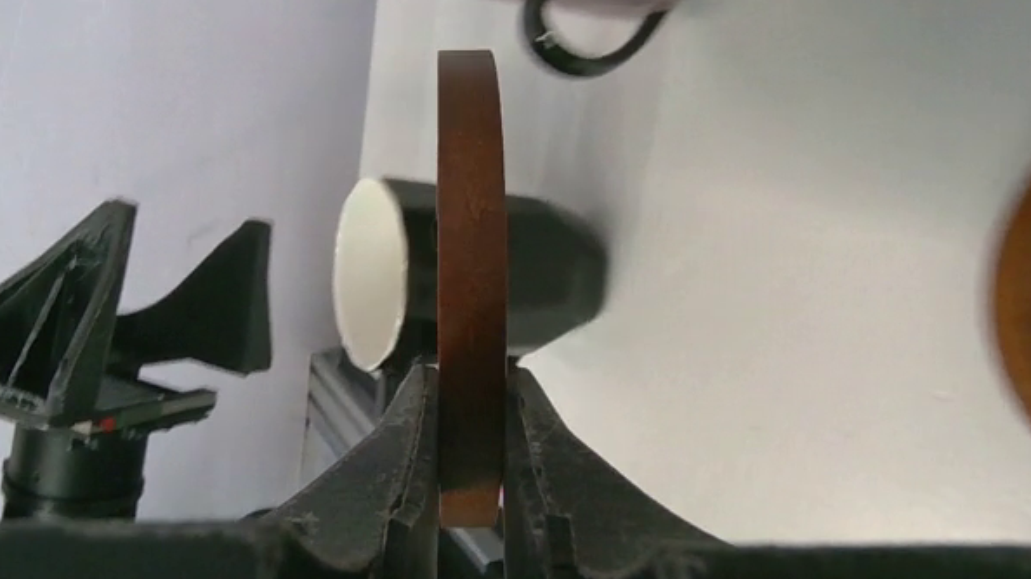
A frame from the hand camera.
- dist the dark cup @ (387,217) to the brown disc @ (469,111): 0.178 m
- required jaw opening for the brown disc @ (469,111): 0.011 m
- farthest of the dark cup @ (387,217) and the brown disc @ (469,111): The dark cup
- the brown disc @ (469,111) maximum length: 0.082 m
